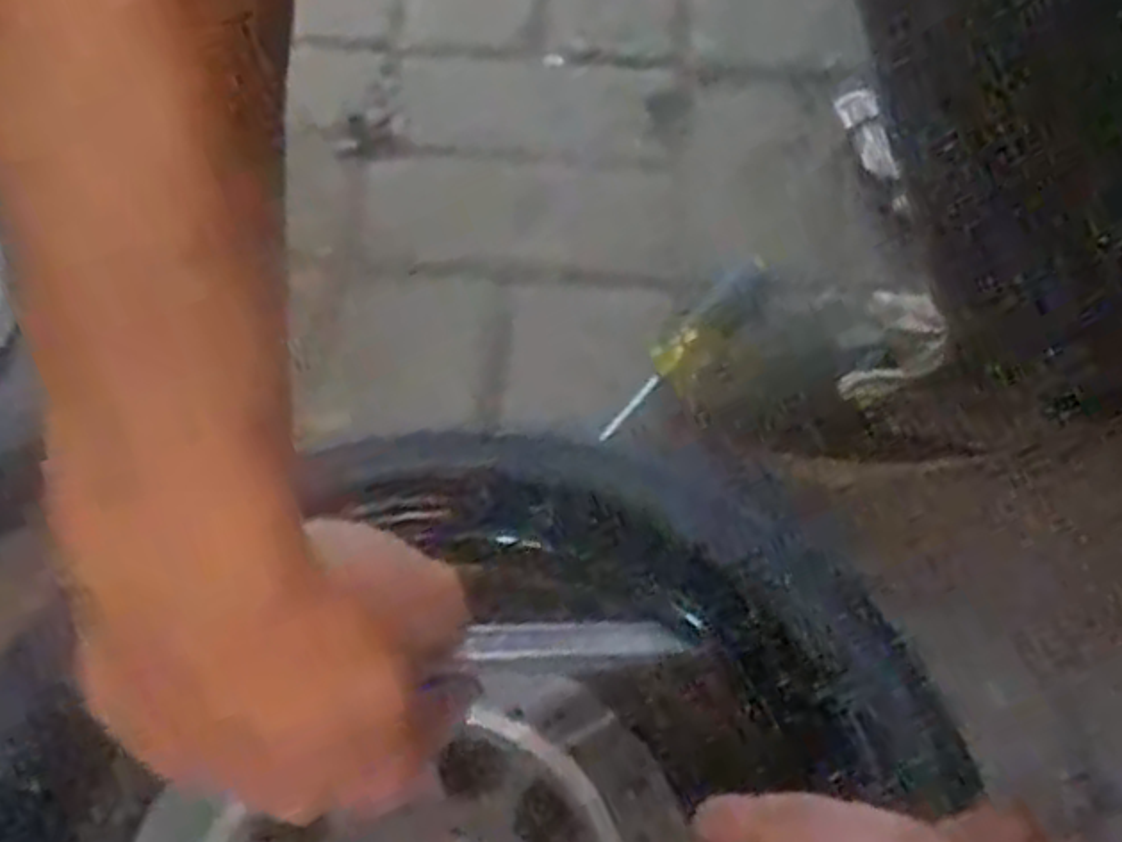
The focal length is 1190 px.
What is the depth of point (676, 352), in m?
0.713
